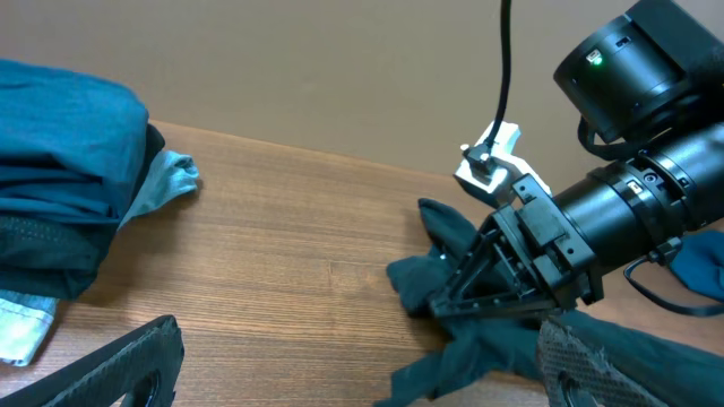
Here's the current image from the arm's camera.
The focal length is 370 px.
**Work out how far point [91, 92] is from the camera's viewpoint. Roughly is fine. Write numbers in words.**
Thirty-four centimetres

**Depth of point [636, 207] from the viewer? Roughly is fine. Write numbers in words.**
Twenty centimetres

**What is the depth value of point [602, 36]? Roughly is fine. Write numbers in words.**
Twenty-two centimetres

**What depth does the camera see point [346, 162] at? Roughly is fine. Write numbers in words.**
Sixty-one centimetres

